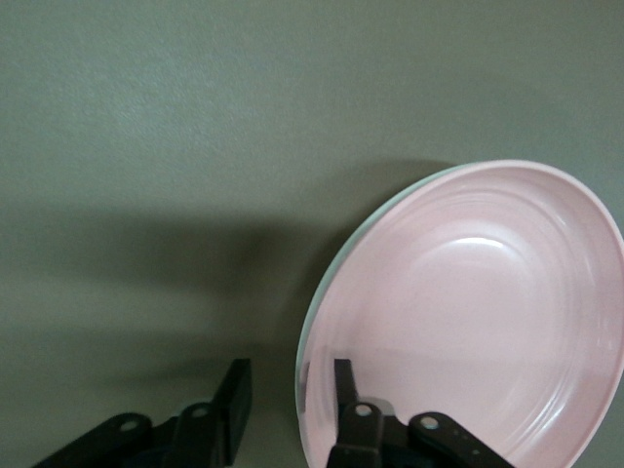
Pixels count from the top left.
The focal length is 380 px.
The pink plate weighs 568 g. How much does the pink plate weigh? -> 568 g
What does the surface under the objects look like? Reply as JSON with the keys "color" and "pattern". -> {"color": "grey-green", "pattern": "plain"}
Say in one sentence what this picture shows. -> A robot gripper with black fingers is at the edge of a stacked pair of plates, with a pink one on top.
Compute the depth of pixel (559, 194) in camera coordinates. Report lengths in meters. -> roughly 0.177m
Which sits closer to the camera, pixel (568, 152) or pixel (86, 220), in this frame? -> pixel (86, 220)
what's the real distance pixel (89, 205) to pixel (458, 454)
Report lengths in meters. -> roughly 0.158m
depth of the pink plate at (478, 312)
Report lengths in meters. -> roughly 0.196m
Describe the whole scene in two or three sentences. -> A shiny pink plate sits on top of another plate, whose pale greenish rim shows along the left side. Two black gripper fingers reach in from the bottom edge, one of them over the plates. The surface around them is plain grey-green, with soft shadows to the left of the plates.
